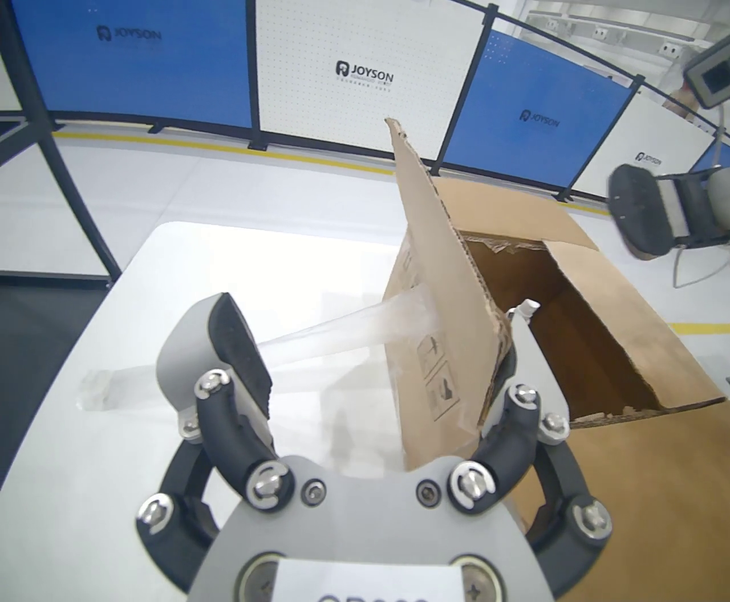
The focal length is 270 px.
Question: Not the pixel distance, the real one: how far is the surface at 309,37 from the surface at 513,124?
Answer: 1654 millimetres

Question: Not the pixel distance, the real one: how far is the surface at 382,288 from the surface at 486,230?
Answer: 191 millimetres

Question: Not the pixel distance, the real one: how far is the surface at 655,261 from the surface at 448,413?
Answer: 3250 millimetres

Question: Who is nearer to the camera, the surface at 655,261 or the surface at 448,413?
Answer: the surface at 448,413

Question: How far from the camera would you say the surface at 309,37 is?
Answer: 1630 millimetres

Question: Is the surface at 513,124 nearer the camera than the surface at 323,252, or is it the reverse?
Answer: the surface at 323,252

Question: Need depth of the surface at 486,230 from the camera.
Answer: 346 millimetres

